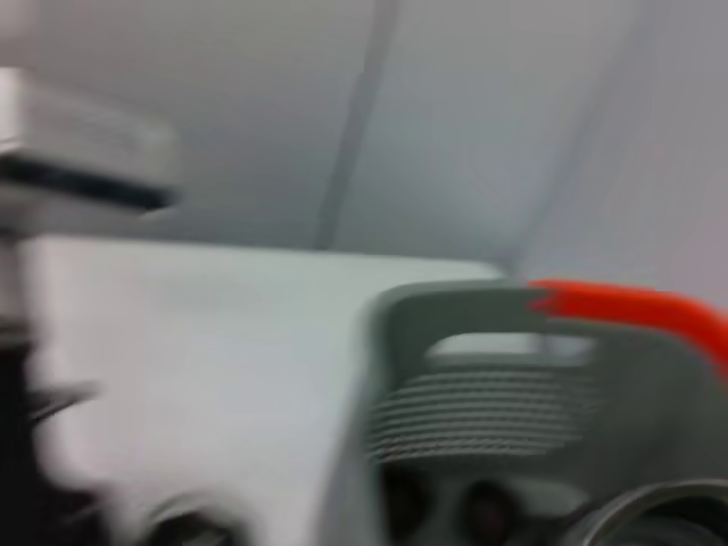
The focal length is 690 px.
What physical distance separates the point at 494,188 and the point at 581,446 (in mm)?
295

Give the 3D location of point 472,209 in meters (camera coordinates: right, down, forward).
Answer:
(0.108, -0.072, 0.737)

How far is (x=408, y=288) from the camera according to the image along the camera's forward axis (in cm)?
39.5

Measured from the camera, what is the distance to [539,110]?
2.159 ft

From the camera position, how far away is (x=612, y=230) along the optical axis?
2.081ft

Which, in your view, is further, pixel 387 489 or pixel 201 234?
pixel 201 234

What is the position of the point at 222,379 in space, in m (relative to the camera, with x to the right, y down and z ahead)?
(-0.121, 0.083, 0.561)

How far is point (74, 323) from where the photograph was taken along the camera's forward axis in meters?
0.57

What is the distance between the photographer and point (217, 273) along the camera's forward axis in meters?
0.66

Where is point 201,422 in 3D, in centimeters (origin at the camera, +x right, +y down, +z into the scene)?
(-12.8, 11.0, 52.5)

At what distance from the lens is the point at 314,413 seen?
55.5 cm

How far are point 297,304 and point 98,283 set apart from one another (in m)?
0.18

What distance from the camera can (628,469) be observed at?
0.51 m

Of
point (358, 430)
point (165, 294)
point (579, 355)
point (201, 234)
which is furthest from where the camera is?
point (201, 234)

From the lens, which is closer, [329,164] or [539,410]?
[539,410]

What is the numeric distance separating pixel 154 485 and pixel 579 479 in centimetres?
32.1

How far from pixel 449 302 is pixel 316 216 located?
0.34 m

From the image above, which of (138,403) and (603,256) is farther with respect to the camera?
(603,256)

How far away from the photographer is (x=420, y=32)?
1.941ft

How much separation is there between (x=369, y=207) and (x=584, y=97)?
23.3cm

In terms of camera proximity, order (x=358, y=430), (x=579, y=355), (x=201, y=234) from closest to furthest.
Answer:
1. (x=358, y=430)
2. (x=579, y=355)
3. (x=201, y=234)

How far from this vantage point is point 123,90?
59.8 cm

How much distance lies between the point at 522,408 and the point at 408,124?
0.974ft
